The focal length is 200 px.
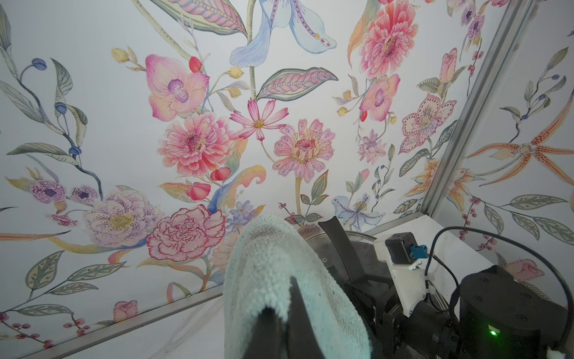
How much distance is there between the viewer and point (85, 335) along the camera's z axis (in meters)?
0.423

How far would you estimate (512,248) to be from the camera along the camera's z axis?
0.533 m

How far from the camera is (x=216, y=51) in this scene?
0.294 metres

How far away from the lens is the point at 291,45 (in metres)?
0.328

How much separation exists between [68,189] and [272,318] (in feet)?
1.304

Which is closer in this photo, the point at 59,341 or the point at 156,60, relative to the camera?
the point at 156,60

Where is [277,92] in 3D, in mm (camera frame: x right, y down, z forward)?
(-13, -137, 356)

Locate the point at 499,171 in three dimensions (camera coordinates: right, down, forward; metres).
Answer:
(0.570, -0.008, 0.532)

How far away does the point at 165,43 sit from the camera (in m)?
0.268

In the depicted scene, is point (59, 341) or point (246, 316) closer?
point (246, 316)

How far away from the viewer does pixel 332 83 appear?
1.273 ft

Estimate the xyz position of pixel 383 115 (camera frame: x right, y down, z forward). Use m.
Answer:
(0.234, -0.131, 0.475)

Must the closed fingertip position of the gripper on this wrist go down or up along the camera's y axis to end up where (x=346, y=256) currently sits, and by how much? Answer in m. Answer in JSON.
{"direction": "down", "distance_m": 0.087}

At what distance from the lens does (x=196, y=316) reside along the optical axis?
438 millimetres

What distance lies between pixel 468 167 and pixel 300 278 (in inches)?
29.36

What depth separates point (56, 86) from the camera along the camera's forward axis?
247 millimetres

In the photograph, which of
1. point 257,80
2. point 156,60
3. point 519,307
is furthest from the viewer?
point 257,80

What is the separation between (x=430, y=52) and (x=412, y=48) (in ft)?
0.189

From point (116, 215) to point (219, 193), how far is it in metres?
0.173

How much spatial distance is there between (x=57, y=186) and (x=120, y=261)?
171 mm

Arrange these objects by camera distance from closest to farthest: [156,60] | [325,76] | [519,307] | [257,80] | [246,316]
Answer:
[246,316]
[519,307]
[156,60]
[257,80]
[325,76]

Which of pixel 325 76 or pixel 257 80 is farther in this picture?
pixel 325 76

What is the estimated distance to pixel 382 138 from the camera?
0.509 m

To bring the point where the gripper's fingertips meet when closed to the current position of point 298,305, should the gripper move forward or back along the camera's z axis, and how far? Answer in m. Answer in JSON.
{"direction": "back", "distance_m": 0.020}

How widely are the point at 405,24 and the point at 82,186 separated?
2.024ft

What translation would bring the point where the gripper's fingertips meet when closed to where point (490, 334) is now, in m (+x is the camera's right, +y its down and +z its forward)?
(0.184, 0.083, 0.085)

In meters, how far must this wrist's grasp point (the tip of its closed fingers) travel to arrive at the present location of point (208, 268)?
0.457
